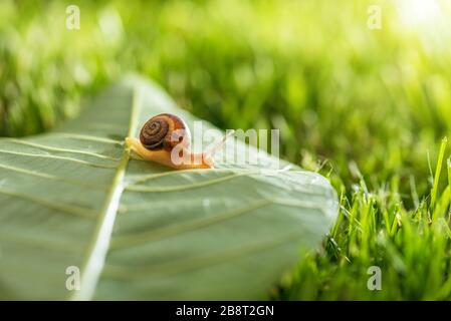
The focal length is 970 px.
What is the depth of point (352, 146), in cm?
37.3
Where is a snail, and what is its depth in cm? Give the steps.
Pixel: (171, 143)
Endpoints: (127, 137), (212, 156)
Apparent size = √((212 - 127)² + (156 - 137)²) = 87 px
Actual size ≈ 2.6 cm
Depth = focal length · actual size / apparent size = 970 · 2.6 / 87 = 29.0 cm
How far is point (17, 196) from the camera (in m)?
0.265
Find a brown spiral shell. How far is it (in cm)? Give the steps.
Pixel: (164, 132)
Endpoints: (140, 134), (189, 129)
Apparent size = √((189 - 140)² + (134 - 129)²) = 49 px
Actual size ≈ 1.5 cm
Depth = focal length · actual size / apparent size = 970 · 1.5 / 49 = 29.7 cm
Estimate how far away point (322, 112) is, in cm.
40.0
